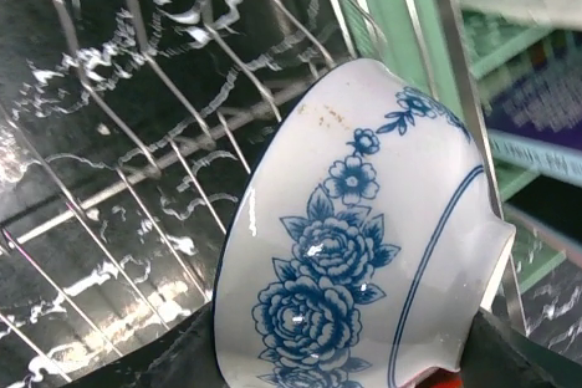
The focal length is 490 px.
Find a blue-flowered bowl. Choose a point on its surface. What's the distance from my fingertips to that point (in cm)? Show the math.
Where the fingertips would meet: at (343, 310), depth ≈ 14.9 cm
Blue-flowered bowl: at (367, 250), depth ≈ 11.5 cm
Forward = object depth - fingertip depth = 11.5 - 14.9 = -3.4 cm
Right of the fingertips ≈ 0.6 cm
Down from the fingertips ≈ -1.8 cm
Straight-line distance = sqrt(forward^2 + right^2 + down^2) = sqrt((-3.4)^2 + 0.6^2 + (-1.8)^2) = 3.9 cm
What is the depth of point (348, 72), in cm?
13.1
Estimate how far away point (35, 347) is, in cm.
29.0
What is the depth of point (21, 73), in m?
0.239
